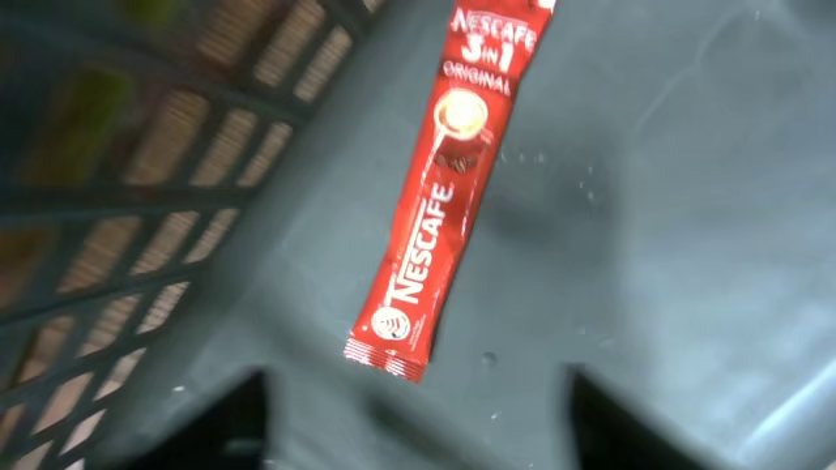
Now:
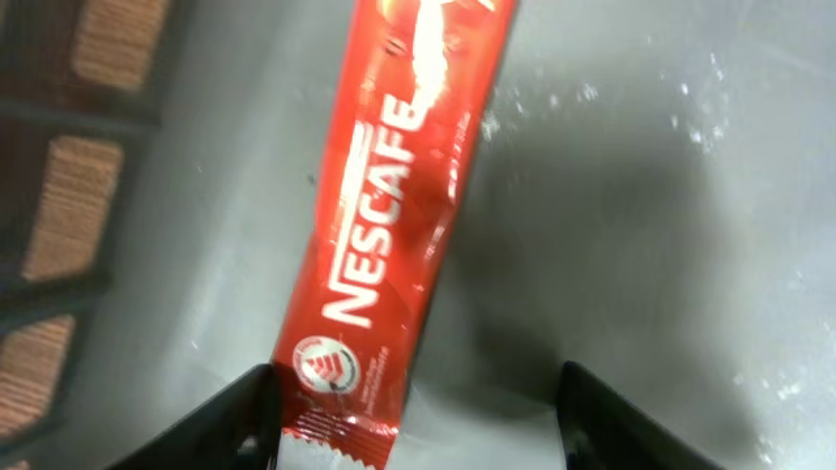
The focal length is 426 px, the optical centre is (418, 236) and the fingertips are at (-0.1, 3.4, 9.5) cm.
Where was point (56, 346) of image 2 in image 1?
[180, 231]
